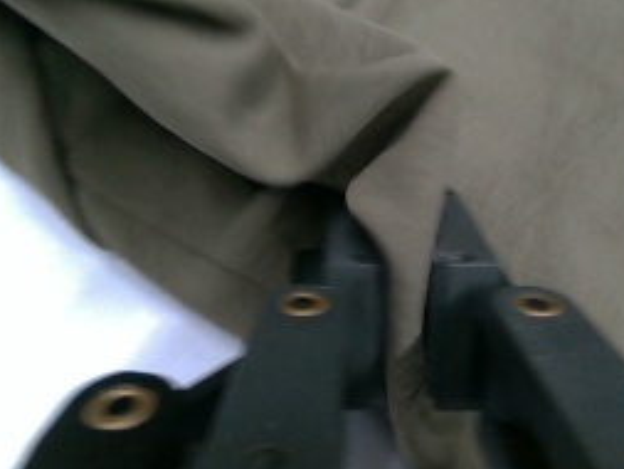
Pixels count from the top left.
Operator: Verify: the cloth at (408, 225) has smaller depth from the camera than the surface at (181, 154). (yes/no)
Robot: Yes.
